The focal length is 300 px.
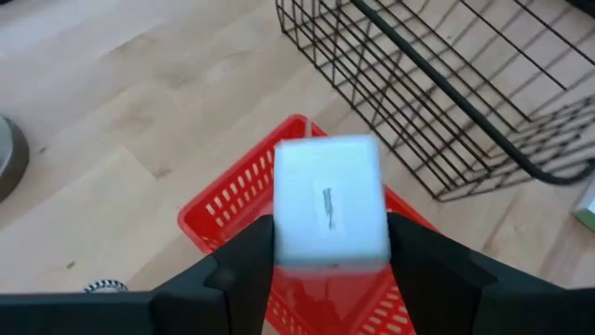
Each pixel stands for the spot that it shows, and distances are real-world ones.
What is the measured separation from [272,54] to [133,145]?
0.163 metres

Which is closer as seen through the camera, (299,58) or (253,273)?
(253,273)

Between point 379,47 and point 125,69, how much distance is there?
0.869 ft

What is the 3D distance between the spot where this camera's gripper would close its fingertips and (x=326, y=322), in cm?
14.5

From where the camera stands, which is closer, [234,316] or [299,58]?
[234,316]

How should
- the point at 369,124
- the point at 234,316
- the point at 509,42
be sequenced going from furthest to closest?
1. the point at 509,42
2. the point at 369,124
3. the point at 234,316

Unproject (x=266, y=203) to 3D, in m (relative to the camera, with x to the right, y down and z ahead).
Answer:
(-0.028, 0.027, 0.251)

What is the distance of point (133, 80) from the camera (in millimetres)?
283

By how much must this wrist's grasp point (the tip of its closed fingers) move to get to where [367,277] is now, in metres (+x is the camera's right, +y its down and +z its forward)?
(0.043, 0.065, 0.127)

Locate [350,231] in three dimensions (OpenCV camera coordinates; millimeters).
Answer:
(16, 19, 97)

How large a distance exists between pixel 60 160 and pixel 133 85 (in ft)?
0.296

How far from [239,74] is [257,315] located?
0.262 meters

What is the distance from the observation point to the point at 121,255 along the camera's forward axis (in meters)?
0.224

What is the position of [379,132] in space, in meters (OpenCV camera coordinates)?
(0.078, -0.038, 0.294)

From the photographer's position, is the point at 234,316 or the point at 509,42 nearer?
the point at 234,316

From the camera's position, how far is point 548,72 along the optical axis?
1.158ft

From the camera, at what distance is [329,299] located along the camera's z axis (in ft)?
0.748

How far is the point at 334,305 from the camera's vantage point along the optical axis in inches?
8.92

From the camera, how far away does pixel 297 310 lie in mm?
222

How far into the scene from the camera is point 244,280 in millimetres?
69

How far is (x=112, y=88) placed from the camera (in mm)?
277

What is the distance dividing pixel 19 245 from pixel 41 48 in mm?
188

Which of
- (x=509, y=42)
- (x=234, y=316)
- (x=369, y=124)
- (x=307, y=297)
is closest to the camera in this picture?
(x=234, y=316)

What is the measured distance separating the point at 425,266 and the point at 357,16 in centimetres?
34.6

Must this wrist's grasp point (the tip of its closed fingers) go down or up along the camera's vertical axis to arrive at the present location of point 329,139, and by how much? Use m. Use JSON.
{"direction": "up", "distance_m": 0.031}

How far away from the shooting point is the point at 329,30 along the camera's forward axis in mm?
338

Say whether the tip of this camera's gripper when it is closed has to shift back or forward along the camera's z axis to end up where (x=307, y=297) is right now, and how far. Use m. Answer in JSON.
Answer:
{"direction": "forward", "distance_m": 0.117}
